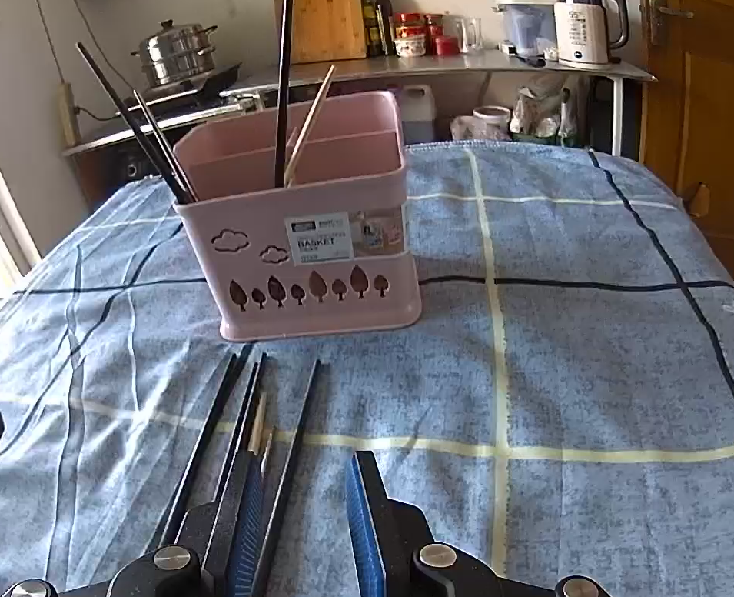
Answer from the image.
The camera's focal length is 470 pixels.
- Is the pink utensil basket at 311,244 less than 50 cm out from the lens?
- yes
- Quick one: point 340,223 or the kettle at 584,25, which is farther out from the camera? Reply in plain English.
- When the kettle at 584,25 and point 340,223 are compared by camera distance, the farther is the kettle at 584,25.
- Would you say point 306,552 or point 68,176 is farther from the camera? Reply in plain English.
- Checking point 306,552 against point 68,176, the farther from the camera turns out to be point 68,176.
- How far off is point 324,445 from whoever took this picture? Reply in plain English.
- From the viewpoint of this photo, point 324,445 is 24.7 cm away.
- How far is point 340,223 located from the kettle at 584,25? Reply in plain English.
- The segment joining point 340,223 and the kettle at 584,25 has a length of 112.2 cm.
